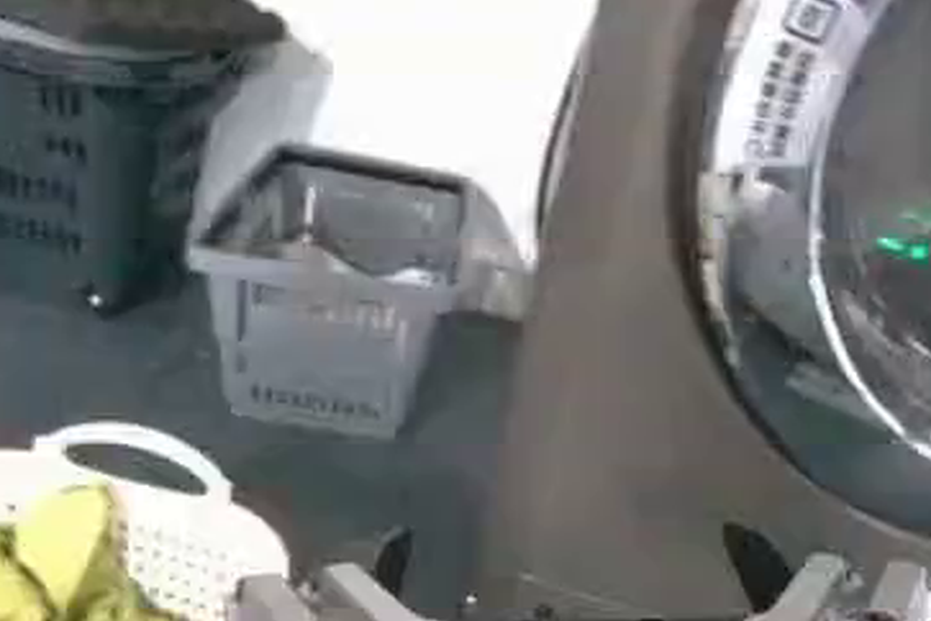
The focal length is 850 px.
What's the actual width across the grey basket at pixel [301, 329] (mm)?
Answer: 260 millimeters
